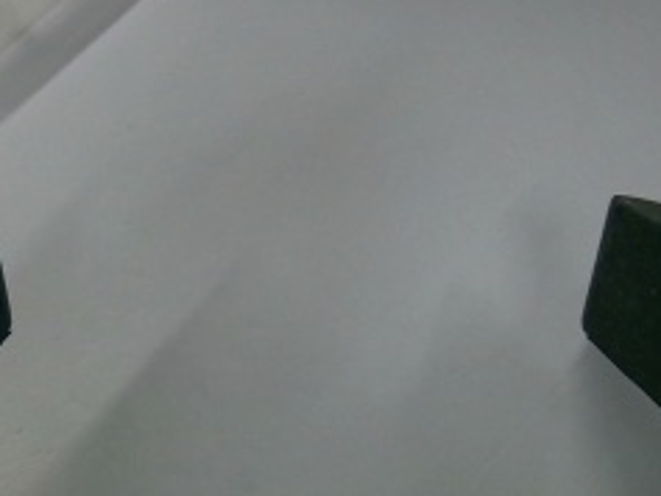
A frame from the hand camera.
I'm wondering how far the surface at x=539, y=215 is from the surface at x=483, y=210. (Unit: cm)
1.1 centimeters

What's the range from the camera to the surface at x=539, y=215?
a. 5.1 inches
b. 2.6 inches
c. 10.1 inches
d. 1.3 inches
a

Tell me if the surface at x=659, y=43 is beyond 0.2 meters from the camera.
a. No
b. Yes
a

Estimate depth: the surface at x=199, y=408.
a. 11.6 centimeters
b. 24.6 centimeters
a

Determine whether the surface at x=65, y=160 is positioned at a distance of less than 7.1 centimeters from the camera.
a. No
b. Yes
a

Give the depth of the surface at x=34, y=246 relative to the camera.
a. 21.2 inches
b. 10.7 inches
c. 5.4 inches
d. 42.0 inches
c

